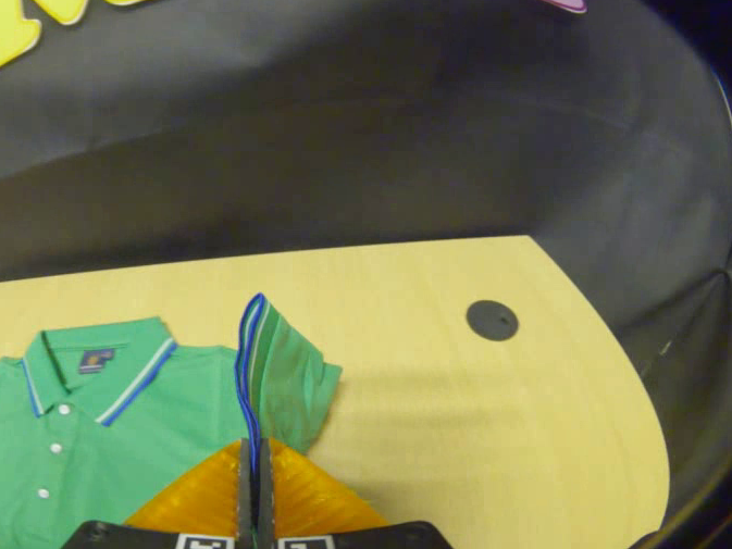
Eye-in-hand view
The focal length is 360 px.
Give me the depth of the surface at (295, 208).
About 36 cm.
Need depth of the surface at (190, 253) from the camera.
About 37 cm.
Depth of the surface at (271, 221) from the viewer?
About 37 cm.
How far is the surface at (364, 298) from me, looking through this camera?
About 34 cm.
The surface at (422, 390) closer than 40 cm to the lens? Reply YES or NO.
YES.
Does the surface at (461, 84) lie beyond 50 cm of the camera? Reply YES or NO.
NO.
